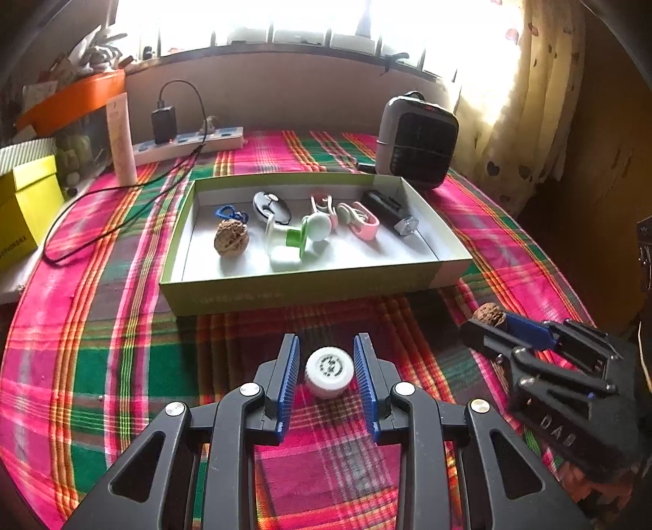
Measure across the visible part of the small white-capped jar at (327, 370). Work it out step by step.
Real size: about 2.6 cm
Endpoints: (309, 356), (347, 387)
Size in the image = sqrt((347 - 309)^2 + (387 - 356)^2) = 49 px
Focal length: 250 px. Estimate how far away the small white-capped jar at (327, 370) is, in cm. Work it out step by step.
Distance = focal length * real size / size in the image = 250 * 2.6 / 49 = 13.3 cm
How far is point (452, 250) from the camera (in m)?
0.216
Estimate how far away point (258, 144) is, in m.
0.408
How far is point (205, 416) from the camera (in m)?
0.067
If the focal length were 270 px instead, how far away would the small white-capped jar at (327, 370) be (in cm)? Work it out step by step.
Distance = focal length * real size / size in the image = 270 * 2.6 / 49 = 14.3 cm
